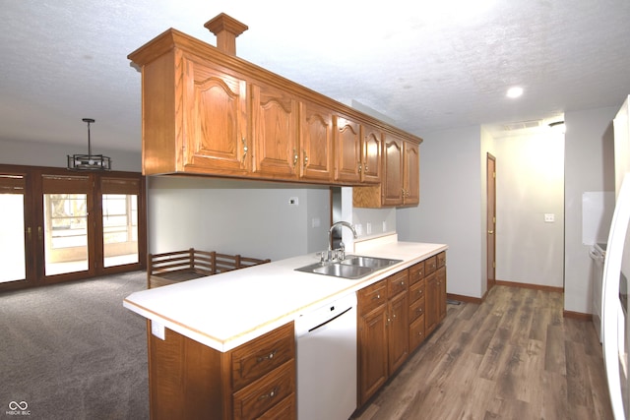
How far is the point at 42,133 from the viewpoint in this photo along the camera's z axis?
16.0 feet

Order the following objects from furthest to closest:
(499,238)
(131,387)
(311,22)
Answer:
(499,238) > (131,387) > (311,22)

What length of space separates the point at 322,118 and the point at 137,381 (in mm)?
2435

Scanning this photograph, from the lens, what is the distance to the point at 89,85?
2883mm

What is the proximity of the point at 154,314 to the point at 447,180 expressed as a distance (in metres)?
4.07

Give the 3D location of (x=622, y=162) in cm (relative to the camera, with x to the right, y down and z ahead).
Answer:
(164, -25, 181)

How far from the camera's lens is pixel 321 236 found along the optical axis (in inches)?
198

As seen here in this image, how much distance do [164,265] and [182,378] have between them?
495 cm

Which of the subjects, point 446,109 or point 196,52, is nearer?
point 196,52

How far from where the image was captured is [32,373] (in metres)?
2.75

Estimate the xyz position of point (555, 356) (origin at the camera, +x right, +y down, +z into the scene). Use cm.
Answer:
(210, 128, 295)

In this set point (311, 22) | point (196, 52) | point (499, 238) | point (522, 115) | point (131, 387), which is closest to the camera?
point (196, 52)

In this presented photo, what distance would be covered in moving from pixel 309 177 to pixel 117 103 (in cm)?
243

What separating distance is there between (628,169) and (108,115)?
457 cm

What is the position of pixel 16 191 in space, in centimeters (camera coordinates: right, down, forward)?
(-482, -30, 546)

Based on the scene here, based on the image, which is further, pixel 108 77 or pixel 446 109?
pixel 446 109

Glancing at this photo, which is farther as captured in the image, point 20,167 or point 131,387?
point 20,167

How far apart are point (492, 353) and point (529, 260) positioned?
8.91 feet

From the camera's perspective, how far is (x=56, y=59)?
2350 mm

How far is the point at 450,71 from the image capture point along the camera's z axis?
2.57 meters

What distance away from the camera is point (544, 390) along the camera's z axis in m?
2.43

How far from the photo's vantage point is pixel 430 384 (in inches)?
99.9

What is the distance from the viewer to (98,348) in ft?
10.4
